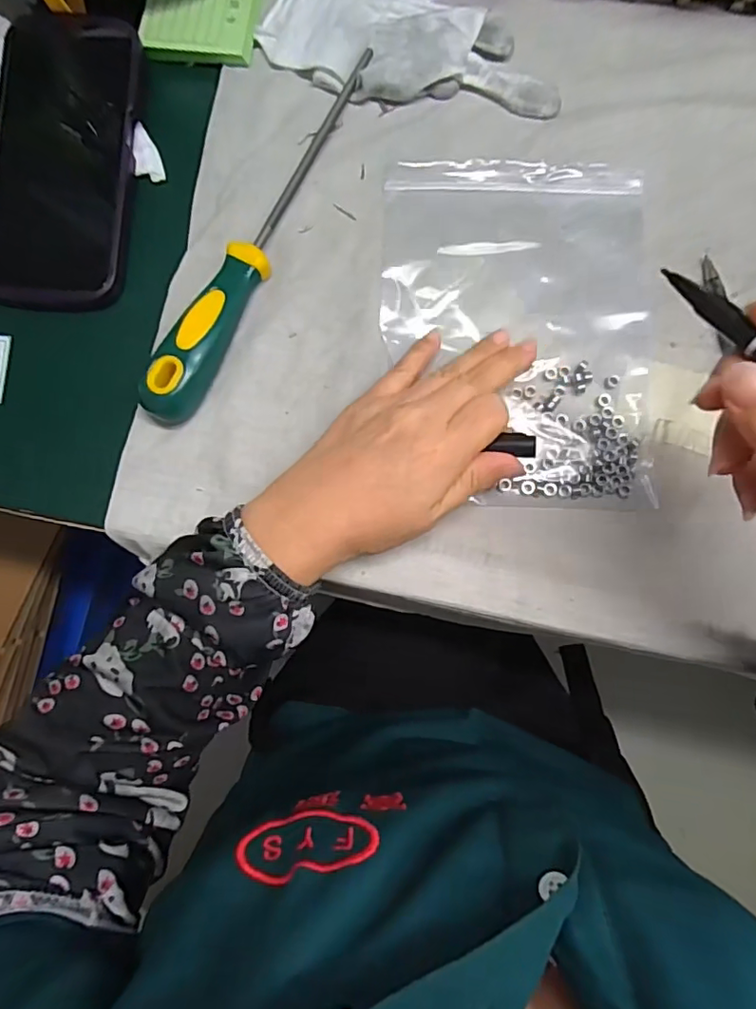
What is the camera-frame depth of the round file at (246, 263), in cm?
30.0
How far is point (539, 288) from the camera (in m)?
0.295
